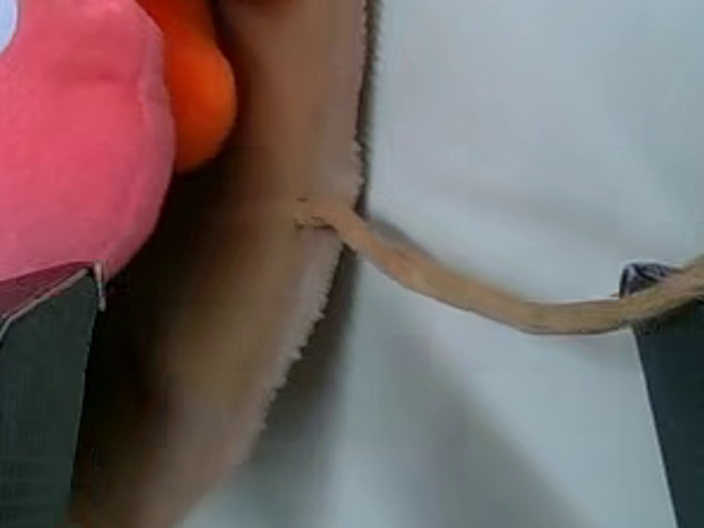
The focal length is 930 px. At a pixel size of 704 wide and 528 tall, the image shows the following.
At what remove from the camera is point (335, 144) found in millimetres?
156

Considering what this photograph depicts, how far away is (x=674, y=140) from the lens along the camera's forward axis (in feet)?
0.347

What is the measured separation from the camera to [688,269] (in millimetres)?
86

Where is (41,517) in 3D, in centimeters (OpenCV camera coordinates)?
(-2.7, 2.2, 7.9)

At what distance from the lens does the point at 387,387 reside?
15.8 centimetres

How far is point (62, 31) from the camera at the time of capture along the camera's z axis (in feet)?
0.443

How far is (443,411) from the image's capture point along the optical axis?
0.146 m

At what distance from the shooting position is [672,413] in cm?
8.9

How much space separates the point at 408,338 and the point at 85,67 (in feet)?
0.217

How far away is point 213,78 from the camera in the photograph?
0.157 meters

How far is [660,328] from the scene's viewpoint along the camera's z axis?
9.0 centimetres

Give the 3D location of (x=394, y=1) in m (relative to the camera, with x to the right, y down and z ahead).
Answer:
(0.007, -0.043, 0.154)

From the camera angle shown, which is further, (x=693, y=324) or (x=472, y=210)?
(x=472, y=210)

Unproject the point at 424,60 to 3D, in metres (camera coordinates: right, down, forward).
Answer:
(0.011, -0.032, 0.147)

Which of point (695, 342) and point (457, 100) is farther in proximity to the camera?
point (457, 100)

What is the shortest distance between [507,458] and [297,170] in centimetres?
5.9

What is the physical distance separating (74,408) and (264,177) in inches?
3.10

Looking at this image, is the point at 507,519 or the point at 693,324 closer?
the point at 693,324

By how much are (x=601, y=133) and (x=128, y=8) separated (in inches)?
2.88

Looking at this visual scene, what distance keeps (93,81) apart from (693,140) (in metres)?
0.084

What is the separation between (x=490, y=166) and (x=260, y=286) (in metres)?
0.045
